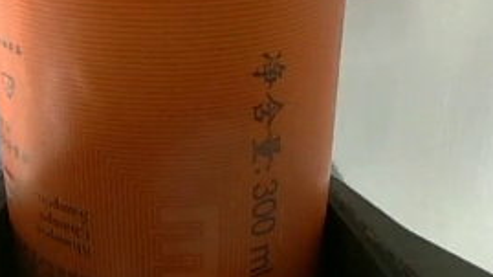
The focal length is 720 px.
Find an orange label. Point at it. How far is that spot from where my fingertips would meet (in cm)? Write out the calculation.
Where the fingertips would meet: at (169, 178), depth: about 14.9 cm
Orange label: at (167, 72), depth: about 8.6 cm
Forward = object depth - fingertip depth = 8.6 - 14.9 = -6.3 cm
Right of the fingertips: about 0.1 cm
Down from the fingertips: about -2.1 cm
Distance = sqrt(forward^2 + right^2 + down^2) = sqrt((-6.3)^2 + 0.1^2 + (-2.1)^2) = 6.6 cm
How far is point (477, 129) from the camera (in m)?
0.301
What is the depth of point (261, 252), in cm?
9.8
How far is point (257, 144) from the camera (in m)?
0.093
